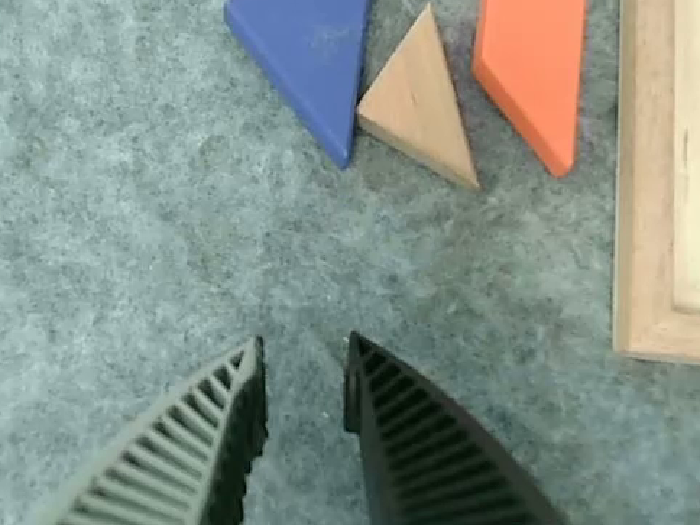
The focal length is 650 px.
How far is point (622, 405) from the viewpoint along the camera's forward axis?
0.494 feet

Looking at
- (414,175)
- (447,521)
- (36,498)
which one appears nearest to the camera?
(447,521)

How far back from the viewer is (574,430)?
149mm

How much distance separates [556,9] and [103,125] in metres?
0.114

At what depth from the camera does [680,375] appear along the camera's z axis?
0.153 m

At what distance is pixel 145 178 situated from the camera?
6.22 inches

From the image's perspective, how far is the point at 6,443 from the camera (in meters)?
0.142

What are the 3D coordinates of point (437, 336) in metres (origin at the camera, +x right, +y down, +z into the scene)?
(0.020, 0.017, 0.152)

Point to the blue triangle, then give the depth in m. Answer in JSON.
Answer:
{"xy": [316, 23], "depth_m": 0.160}

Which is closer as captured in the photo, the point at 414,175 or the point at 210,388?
the point at 210,388

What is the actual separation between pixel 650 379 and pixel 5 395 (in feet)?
0.481

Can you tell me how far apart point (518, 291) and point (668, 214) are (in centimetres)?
3.9

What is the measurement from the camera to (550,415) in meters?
0.149

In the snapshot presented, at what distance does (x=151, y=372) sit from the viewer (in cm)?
14.7

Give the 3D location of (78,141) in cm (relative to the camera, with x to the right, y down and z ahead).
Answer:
(-6.6, -3.0, 16.0)

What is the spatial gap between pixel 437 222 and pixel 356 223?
0.064ft

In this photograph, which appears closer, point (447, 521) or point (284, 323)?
point (447, 521)

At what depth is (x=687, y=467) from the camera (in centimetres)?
14.8
